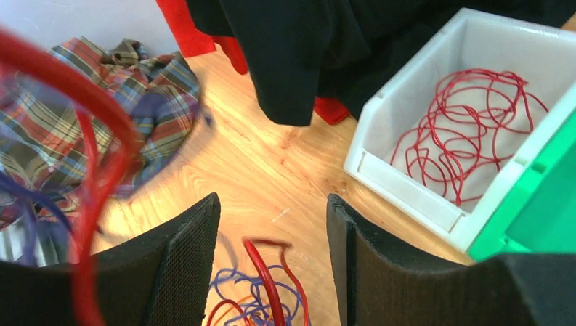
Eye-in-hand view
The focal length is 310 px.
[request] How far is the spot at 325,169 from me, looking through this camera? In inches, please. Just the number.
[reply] 13.2
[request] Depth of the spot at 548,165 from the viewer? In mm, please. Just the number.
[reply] 193
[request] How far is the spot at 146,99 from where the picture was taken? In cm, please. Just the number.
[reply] 40.2
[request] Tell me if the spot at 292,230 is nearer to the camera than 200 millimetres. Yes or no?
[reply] no
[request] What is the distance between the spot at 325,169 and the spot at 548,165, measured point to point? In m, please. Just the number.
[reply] 0.187
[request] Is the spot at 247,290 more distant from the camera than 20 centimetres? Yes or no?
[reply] yes
